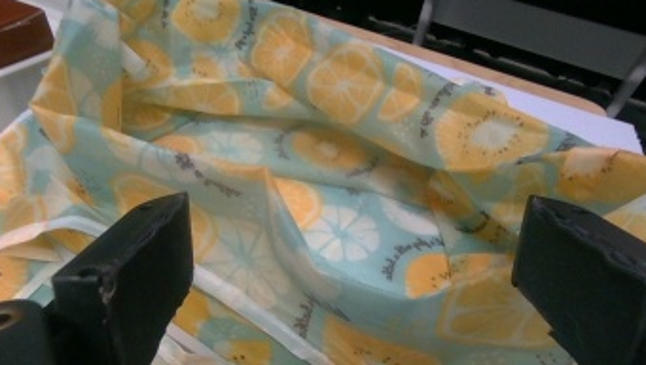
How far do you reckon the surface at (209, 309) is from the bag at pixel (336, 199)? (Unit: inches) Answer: 4.2 inches.
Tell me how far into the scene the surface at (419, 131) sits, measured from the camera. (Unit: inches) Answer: 8.2 inches.
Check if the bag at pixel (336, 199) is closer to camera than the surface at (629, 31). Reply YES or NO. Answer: YES.
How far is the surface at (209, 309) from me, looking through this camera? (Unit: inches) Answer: 6.3 inches.
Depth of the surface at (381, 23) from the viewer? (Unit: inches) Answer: 86.2 inches.
